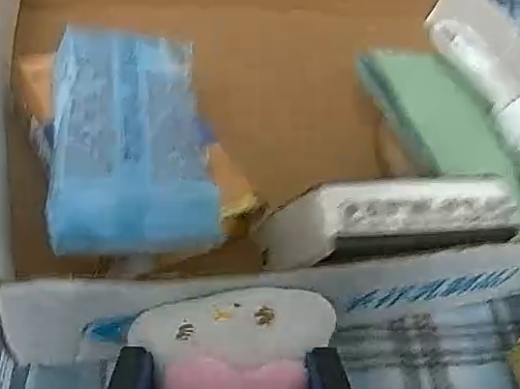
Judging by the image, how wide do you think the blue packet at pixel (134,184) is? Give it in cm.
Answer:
4
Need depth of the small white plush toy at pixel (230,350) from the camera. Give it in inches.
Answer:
5
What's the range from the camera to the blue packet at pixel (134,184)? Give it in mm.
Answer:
136
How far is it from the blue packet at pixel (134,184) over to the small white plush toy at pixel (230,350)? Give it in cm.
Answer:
4
